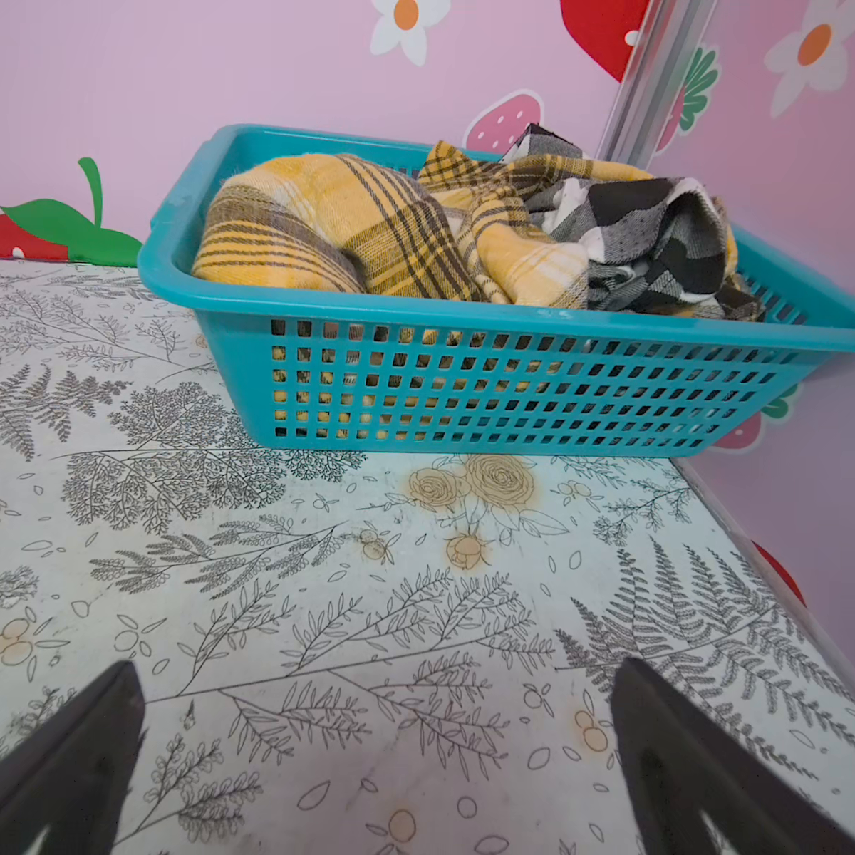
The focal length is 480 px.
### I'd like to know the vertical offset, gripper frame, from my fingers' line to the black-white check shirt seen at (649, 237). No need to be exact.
Shift 56mm up to line up.

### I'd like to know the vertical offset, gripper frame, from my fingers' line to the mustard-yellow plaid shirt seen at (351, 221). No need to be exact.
Shift 61mm up to line up.

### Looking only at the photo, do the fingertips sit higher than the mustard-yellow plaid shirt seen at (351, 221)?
No.

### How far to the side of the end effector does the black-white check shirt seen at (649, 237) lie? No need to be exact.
It's 136mm to the right.

